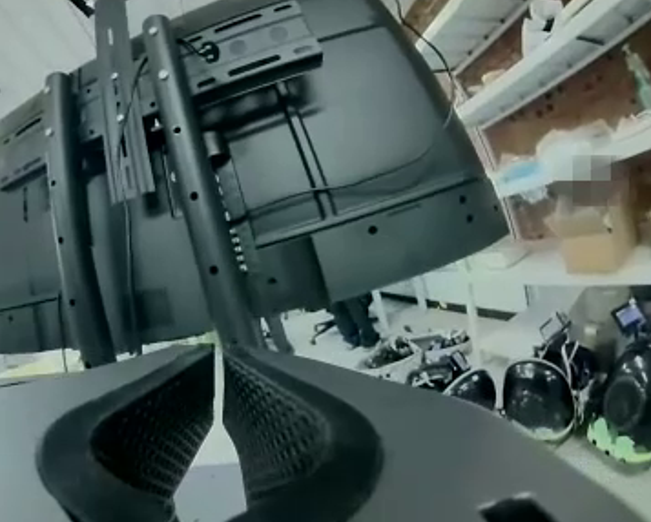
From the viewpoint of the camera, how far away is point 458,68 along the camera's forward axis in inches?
67.34

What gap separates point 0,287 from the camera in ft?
1.14

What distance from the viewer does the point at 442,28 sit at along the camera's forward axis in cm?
113.5

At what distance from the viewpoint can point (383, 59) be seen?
43.7 cm

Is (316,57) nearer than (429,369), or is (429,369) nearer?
(316,57)

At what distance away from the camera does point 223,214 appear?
0.31 meters

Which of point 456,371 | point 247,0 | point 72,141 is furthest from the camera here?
point 456,371

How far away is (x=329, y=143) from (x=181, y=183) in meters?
0.24

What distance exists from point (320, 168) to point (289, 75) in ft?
0.49

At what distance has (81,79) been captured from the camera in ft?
1.14

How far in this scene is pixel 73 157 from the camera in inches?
10.96

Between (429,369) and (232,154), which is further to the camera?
(429,369)

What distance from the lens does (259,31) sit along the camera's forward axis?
1.075ft

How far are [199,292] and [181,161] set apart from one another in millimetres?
190

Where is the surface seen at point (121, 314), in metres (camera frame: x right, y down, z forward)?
(-0.308, 0.099, 0.357)

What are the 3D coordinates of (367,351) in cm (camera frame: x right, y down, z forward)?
(37.0, 76.0, 246.3)

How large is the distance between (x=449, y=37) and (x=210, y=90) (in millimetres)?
1584

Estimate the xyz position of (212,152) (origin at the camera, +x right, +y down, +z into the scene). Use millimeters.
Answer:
(-166, -165, 375)

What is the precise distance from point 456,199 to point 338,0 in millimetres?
449

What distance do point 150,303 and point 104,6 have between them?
1.939ft

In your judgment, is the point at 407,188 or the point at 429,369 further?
the point at 429,369

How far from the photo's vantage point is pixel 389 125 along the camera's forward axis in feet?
1.42

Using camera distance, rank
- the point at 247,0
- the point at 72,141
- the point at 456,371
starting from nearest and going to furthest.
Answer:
the point at 72,141
the point at 247,0
the point at 456,371
